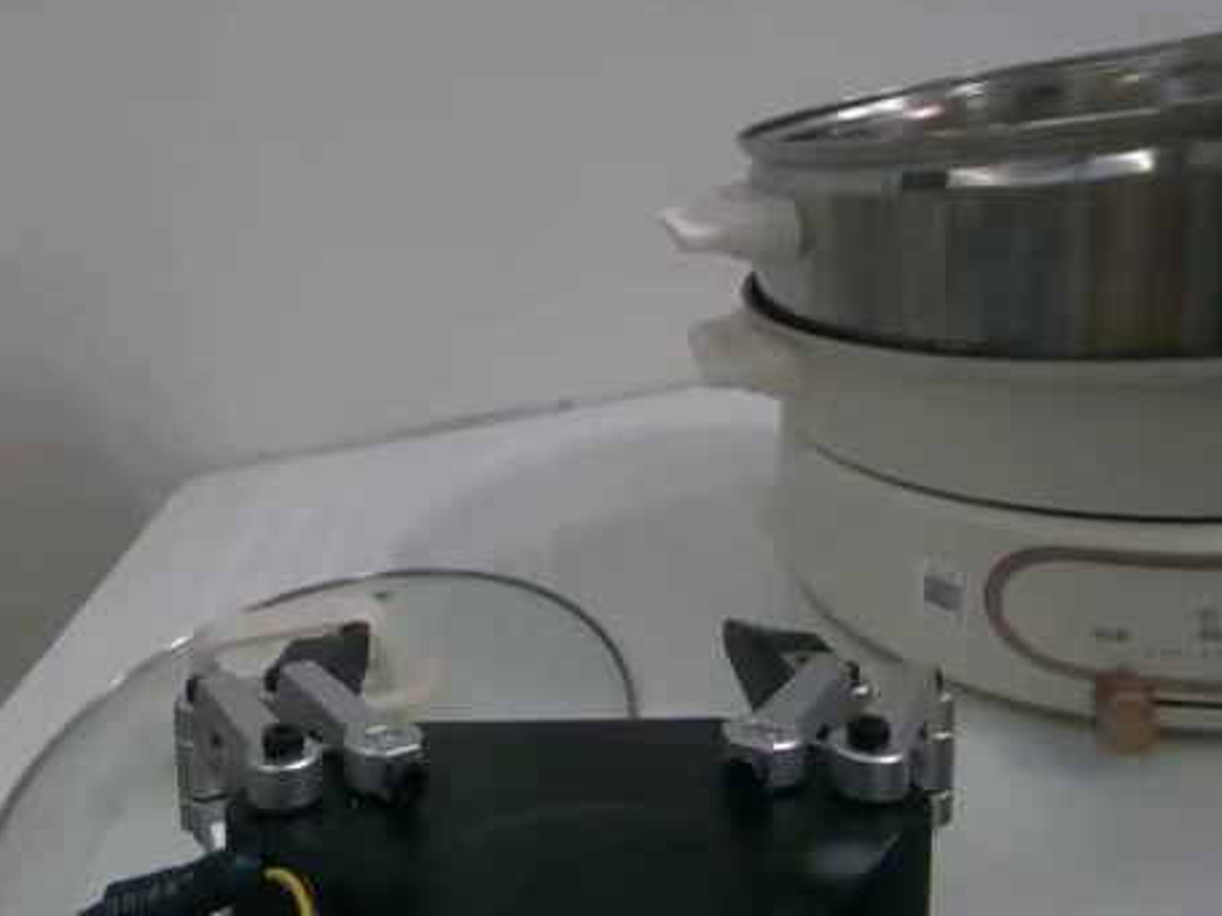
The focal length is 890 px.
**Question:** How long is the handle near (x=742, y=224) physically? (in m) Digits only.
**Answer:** 0.055

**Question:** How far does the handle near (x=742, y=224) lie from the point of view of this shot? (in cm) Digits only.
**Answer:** 34.6

